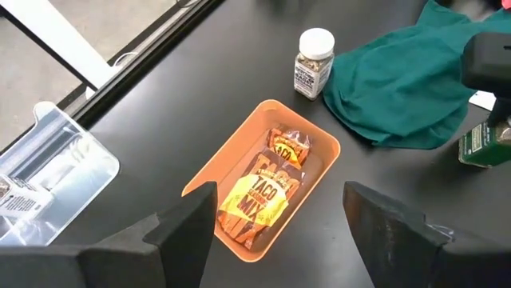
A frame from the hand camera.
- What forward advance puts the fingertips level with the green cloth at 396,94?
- 0.285 meters
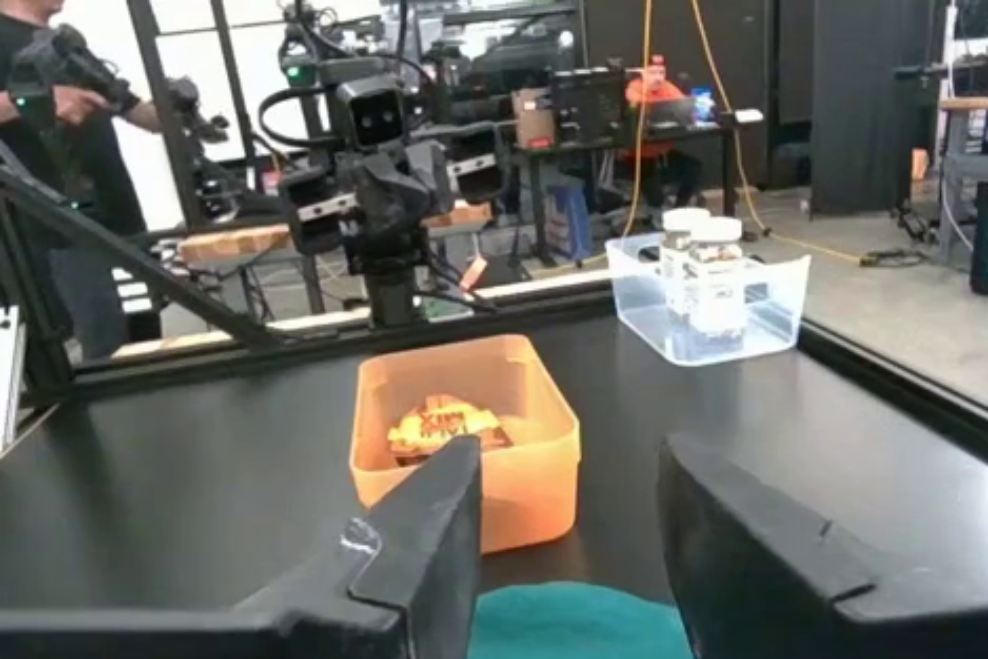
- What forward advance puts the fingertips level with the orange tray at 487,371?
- 0.400 meters
